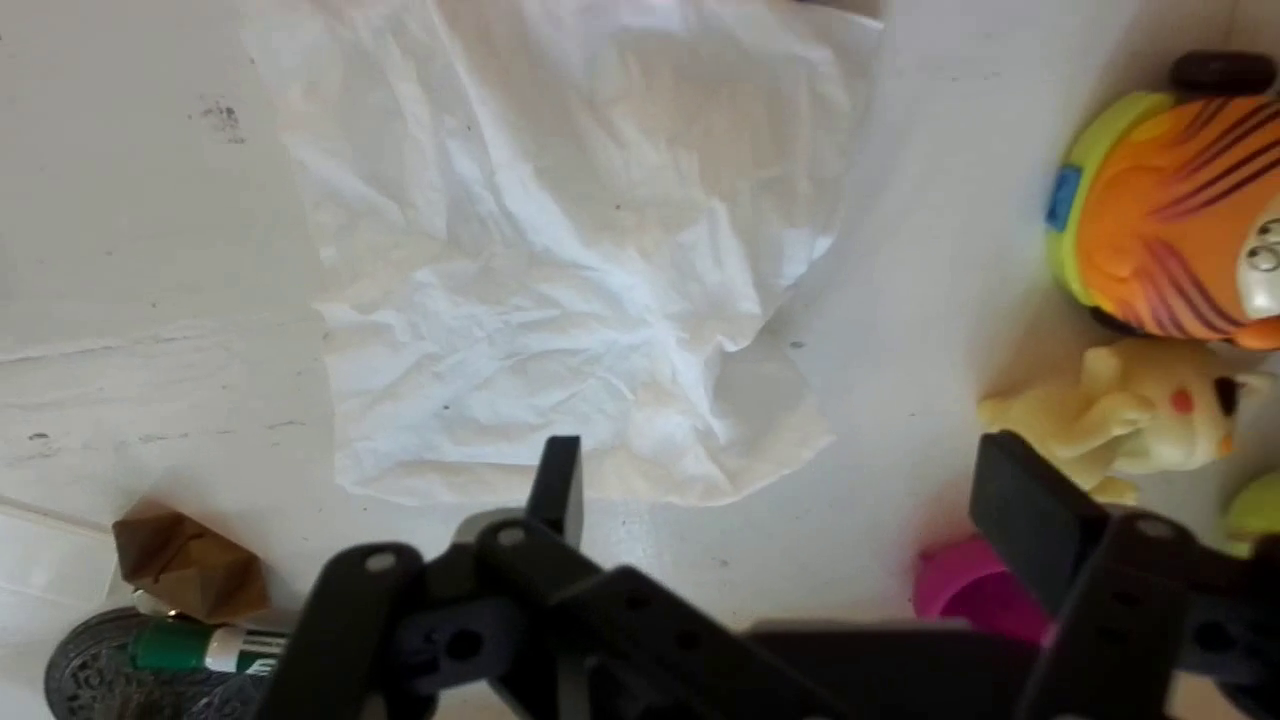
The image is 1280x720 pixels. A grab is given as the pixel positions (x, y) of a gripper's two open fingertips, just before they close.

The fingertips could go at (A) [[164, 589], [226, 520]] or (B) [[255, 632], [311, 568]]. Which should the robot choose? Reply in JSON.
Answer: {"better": "A", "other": "slips"}

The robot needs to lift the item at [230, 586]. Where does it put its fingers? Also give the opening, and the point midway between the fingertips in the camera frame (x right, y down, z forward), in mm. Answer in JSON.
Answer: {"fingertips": [[78, 553], [287, 550]], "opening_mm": 77, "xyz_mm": [-184, 75, 293]}

